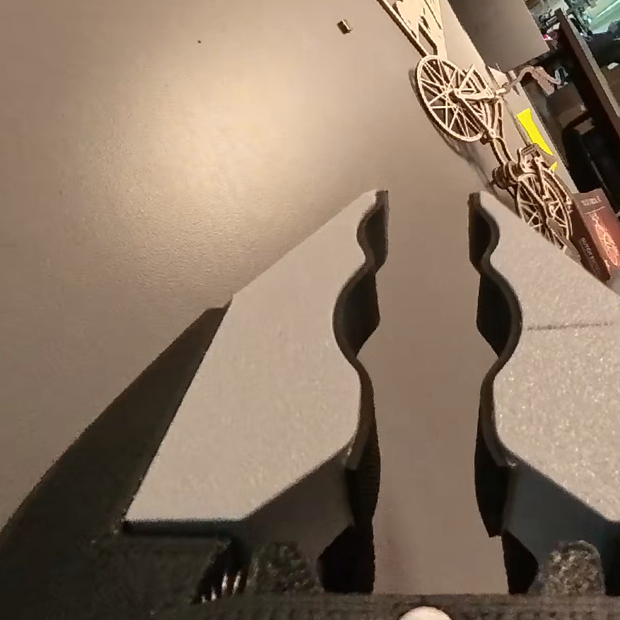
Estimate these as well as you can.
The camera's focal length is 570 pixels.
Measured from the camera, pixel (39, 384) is 12.1 centimeters away.
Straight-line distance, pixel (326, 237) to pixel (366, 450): 5.1 centimeters.
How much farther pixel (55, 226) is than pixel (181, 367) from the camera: 4.4 centimeters.
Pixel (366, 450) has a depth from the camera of 7.6 centimeters.
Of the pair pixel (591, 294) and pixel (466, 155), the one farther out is pixel (466, 155).
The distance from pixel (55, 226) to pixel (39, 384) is 3.5 centimeters.
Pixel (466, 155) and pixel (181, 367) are 33.2 centimeters apart.
